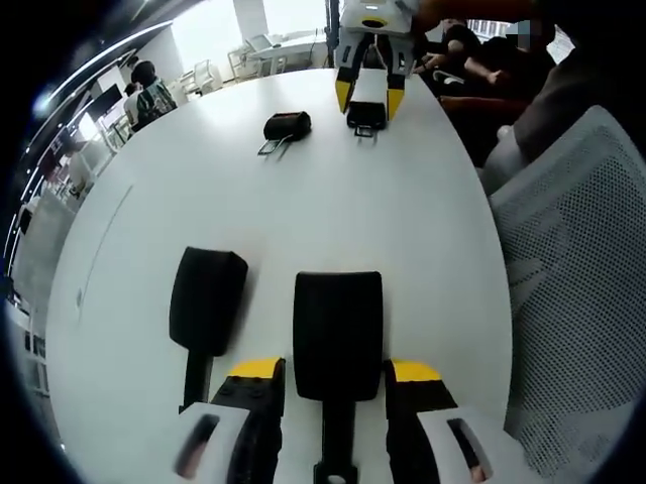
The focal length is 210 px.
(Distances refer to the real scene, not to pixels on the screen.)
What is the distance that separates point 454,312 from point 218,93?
0.65m

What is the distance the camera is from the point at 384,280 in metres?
0.14

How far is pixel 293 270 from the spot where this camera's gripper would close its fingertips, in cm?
6.7

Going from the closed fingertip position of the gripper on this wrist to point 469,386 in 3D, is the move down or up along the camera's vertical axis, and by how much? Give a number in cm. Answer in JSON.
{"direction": "down", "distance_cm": 3.2}

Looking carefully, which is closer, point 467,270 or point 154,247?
point 467,270

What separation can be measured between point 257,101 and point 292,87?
0.08m

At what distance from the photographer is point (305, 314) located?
0.342 ft

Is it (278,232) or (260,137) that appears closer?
(278,232)

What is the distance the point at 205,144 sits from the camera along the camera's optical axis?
244 millimetres

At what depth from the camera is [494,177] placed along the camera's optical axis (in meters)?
0.23

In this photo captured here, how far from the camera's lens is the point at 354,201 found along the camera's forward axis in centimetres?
17.4

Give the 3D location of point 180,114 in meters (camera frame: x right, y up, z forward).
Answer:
(-0.395, 0.371, 0.355)

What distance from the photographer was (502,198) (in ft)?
0.54

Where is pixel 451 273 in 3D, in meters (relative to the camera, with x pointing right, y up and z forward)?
(0.089, -0.013, 0.142)

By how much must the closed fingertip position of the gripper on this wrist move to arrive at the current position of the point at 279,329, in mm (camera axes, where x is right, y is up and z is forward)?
(-39, 11, 17)

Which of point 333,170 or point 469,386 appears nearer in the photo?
point 469,386

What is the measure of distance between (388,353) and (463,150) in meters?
0.25

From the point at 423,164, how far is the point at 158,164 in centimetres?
39.0

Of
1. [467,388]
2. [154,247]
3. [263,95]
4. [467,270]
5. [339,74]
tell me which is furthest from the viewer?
[263,95]

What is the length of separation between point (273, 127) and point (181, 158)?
159 mm

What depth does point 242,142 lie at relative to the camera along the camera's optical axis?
0.23 meters

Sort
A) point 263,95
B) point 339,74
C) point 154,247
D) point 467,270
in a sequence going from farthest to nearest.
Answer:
point 263,95
point 339,74
point 154,247
point 467,270

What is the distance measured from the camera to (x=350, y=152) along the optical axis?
0.667 ft

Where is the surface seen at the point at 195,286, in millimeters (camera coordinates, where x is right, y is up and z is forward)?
(-89, -20, 118)

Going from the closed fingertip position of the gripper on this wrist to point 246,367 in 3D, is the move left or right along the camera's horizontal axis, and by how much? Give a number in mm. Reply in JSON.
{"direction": "left", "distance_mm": 44}

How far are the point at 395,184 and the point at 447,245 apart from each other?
73 mm

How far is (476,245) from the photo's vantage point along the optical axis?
15.0cm
